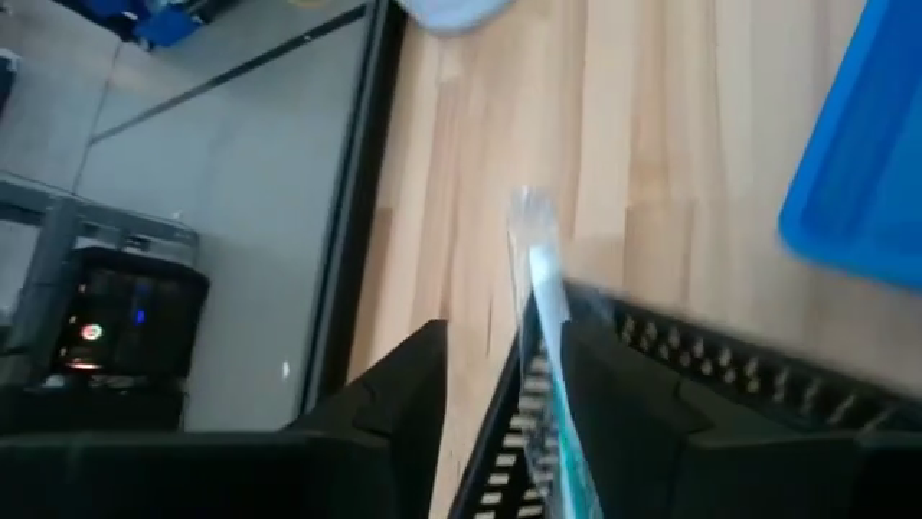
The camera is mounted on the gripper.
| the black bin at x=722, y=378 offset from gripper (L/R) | Right: 57 millimetres. |
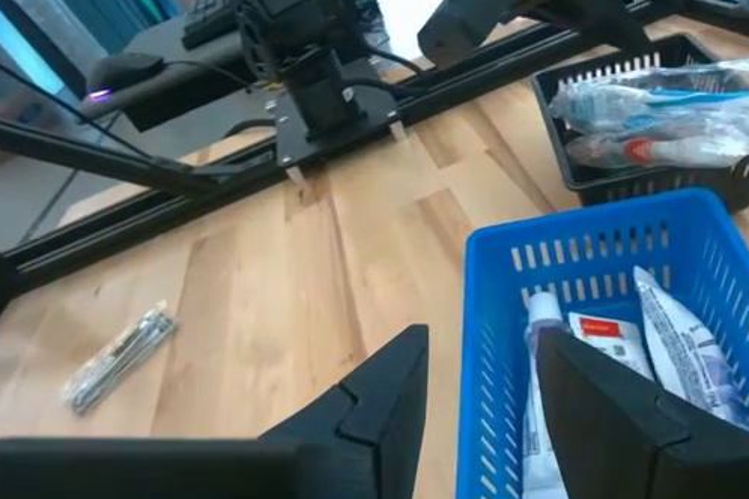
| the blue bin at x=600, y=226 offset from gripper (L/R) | Right: 62 millimetres. |
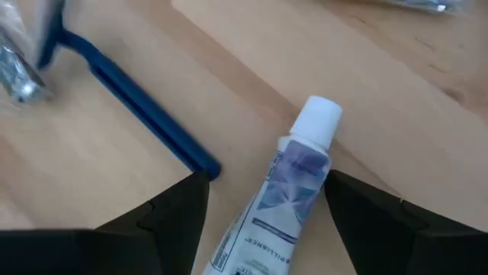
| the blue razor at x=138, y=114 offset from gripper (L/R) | Left: 63 millimetres. |
